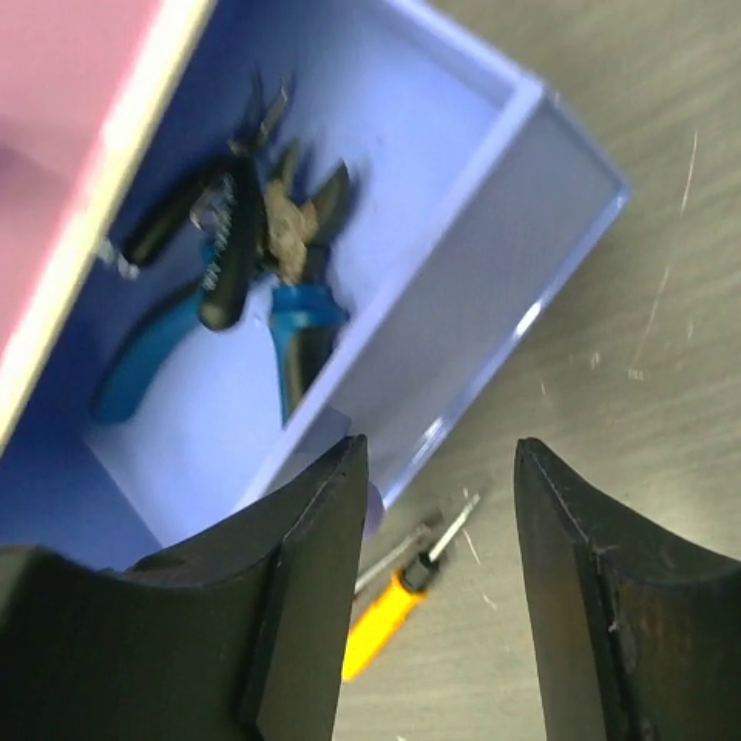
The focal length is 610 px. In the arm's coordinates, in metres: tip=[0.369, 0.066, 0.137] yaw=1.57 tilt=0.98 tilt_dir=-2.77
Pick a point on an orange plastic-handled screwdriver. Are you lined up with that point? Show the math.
Orange plastic-handled screwdriver: at (385, 616)
Where the gripper would land if it went straight down: (578, 423)
Offset right in the picture ≈ -0.090 m
Offset up in the picture ≈ -0.094 m
Picture right, in the arm's axes = (cos(yaw), sin(yaw)) = (cos(1.57), sin(1.57)) = (0.001, 1.000)
Picture up, in the arm's axes = (-sin(yaw), cos(yaw)) = (-1.000, 0.001)
Move = offset right × picture right + offset up × picture up = -0.090 × (0.001, 1.000) + (-0.094) × (-1.000, 0.001) = (0.094, -0.090) m
Goal = tip + move = (0.369, 0.066) + (0.094, -0.090) = (0.463, -0.024) m
Length of the move = √(0.094² + (-0.090)²) = 0.130 m
Lined up (within 0.02 m)? 0.130 ≥ 0.02, so no
